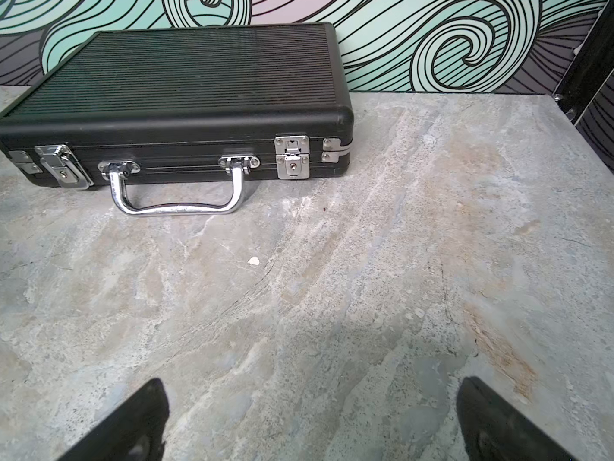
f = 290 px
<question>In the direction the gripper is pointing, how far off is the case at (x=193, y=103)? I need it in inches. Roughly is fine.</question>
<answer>That'd be 8in.</answer>
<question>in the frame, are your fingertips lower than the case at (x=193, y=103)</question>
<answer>Yes.</answer>
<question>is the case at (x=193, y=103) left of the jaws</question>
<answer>Yes.</answer>
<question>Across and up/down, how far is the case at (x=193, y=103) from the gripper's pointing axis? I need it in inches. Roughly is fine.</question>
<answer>Go 4in left and 3in up.</answer>
